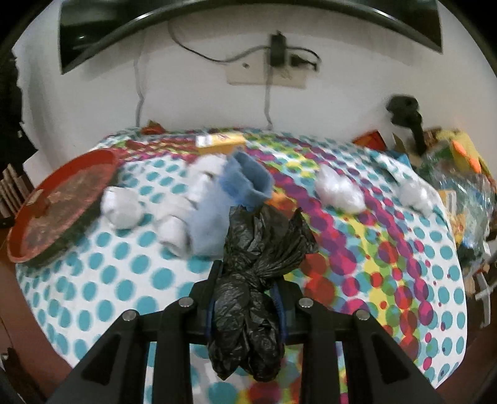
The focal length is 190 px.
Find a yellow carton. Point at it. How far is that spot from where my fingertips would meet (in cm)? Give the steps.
Where the fingertips would meet: pixel (246, 266), depth ≈ 12.9 cm
Yellow carton: pixel (220, 143), depth ≈ 30.7 cm
Ahead = object depth - fingertip depth = 30.7 - 12.9 = 17.8 cm
Right of the fingertips ≈ -4.3 cm
Down from the fingertips ≈ -15.7 cm
Total distance = √(ahead² + right² + down²) = √(17.8² + (-4.3)² + (-15.7)²) = 24.1 cm
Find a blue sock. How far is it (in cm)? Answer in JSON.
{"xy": [248, 183], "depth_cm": 12.7}
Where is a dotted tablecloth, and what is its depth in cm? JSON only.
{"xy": [108, 279], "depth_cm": 16.3}
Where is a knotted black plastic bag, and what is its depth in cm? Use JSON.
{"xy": [257, 263], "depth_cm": 9.7}
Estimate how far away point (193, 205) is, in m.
0.20
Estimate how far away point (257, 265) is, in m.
0.10
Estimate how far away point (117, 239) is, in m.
0.20
